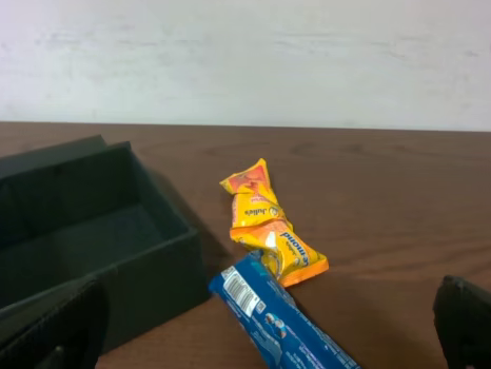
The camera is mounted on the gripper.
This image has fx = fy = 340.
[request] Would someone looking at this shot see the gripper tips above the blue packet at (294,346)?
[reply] Yes.
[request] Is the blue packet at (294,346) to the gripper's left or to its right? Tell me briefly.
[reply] Looks like right.
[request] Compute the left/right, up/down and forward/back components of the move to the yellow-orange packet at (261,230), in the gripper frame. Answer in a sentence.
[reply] Move 6 millimetres to the left, 107 millimetres down and 200 millimetres forward.
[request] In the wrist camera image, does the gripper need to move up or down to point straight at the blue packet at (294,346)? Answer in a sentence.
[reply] Go down.
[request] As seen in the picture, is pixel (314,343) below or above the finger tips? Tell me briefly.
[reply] In the picture, pixel (314,343) is below the finger tips.
